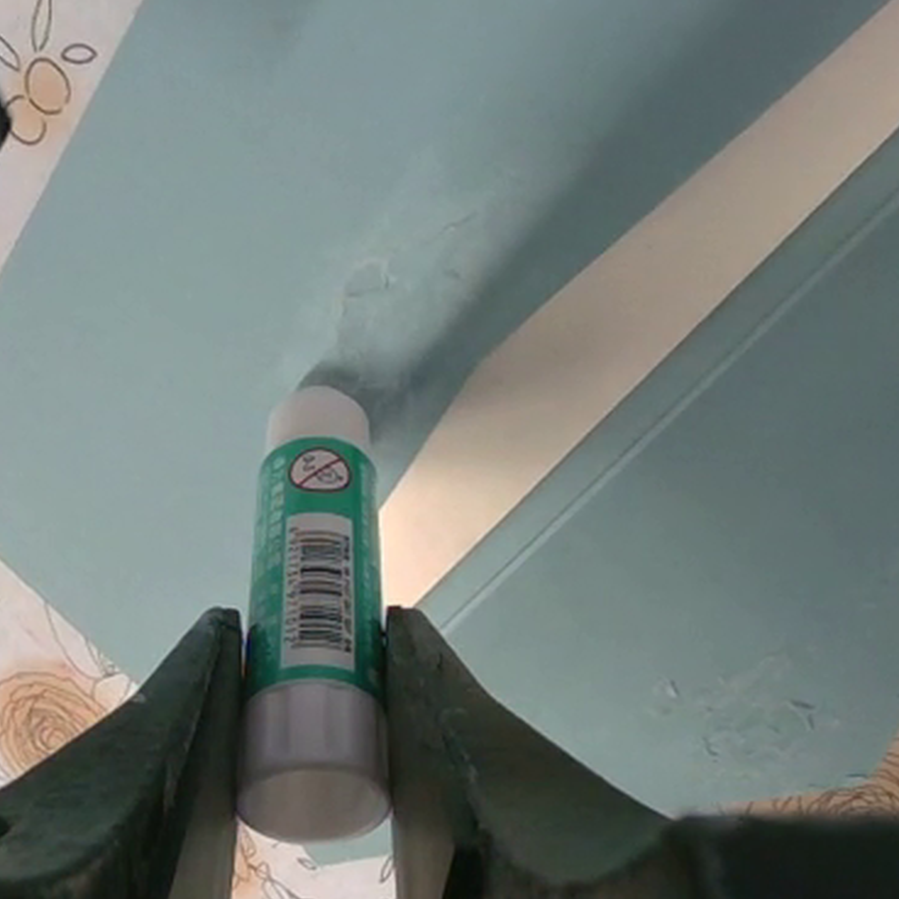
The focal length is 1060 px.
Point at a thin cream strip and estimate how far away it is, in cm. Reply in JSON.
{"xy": [594, 340], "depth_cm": 17.0}
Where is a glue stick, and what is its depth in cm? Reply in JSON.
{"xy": [313, 780], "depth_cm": 12.5}
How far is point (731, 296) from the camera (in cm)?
16.0
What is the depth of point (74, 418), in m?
0.214
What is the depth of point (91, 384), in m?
0.209
